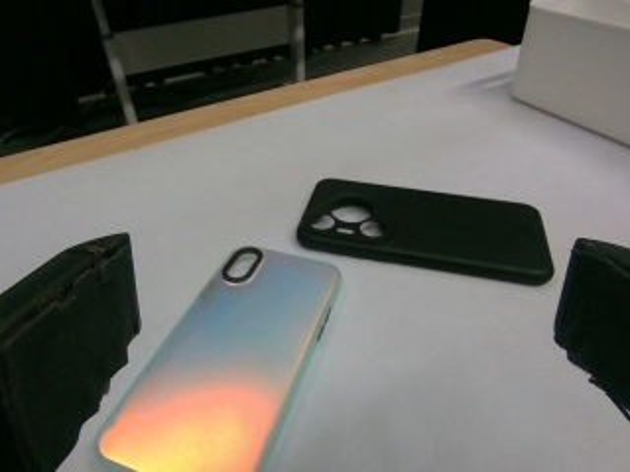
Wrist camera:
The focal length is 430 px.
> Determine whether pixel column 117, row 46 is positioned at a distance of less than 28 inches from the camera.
No
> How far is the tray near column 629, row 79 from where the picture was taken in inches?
The distance from the camera to the tray near column 629, row 79 is 15 inches.
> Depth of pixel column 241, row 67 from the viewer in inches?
The image puts pixel column 241, row 67 at a depth of 88 inches.
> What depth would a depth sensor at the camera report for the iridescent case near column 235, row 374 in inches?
Relative to the camera, the iridescent case near column 235, row 374 sits at a depth of 8 inches.
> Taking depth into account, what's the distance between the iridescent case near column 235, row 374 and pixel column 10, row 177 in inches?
The direct distance between the iridescent case near column 235, row 374 and pixel column 10, row 177 works out to 13 inches.
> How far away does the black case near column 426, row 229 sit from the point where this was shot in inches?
The black case near column 426, row 229 appears at a camera distance of 12 inches.
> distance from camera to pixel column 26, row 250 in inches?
The z-distance from the camera to pixel column 26, row 250 is 11 inches.
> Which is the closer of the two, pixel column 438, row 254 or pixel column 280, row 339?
Of pixel column 438, row 254 and pixel column 280, row 339, the one in front from the camera's view is pixel column 280, row 339.
